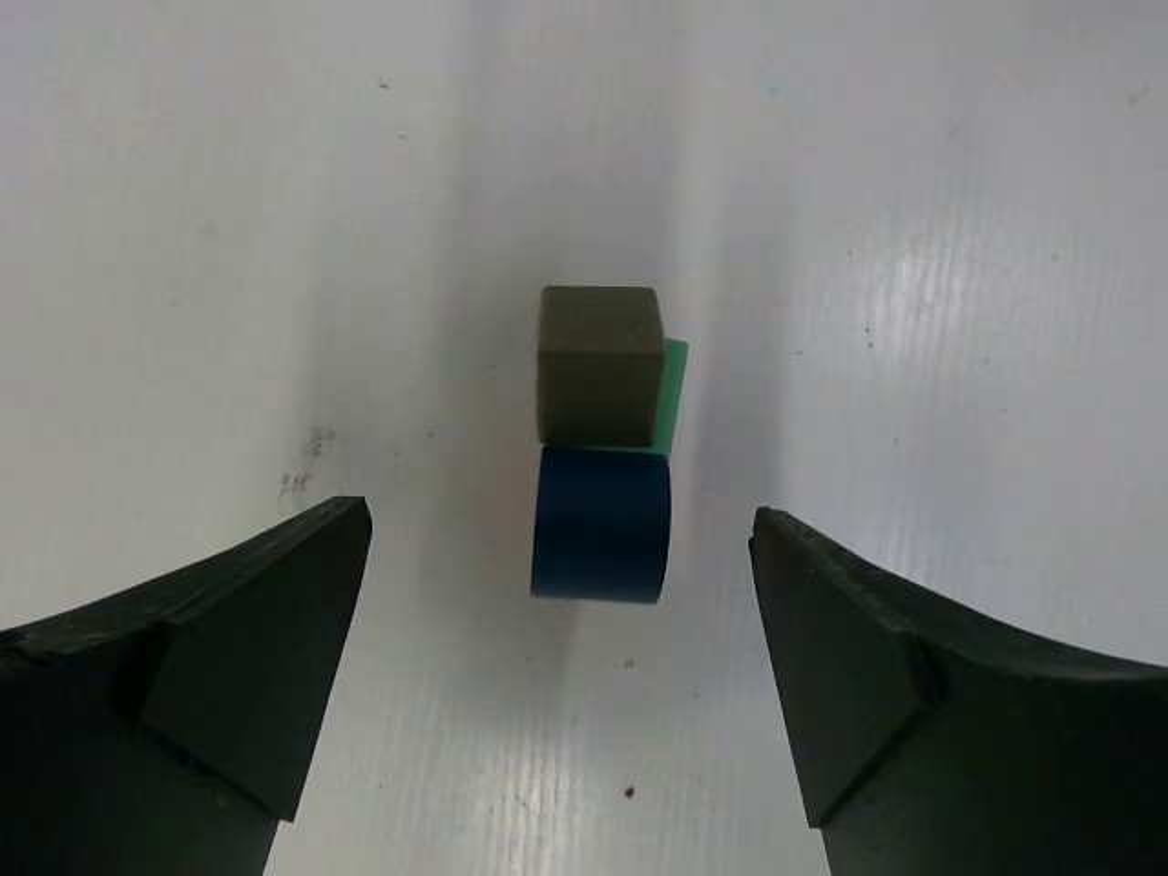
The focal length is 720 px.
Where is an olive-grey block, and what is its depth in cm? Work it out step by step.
Location: (603, 336)
Edge pixels: (601, 287), (601, 446)
Span in pixels = 446 - 287 = 159 px
Actual span ~ 3.9 cm
Distance = focal length * actual span / span in pixels = 720 * 3.9 / 159 = 17.7 cm
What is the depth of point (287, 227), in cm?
22.0
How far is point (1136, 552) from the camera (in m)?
0.227
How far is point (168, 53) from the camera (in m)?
0.221
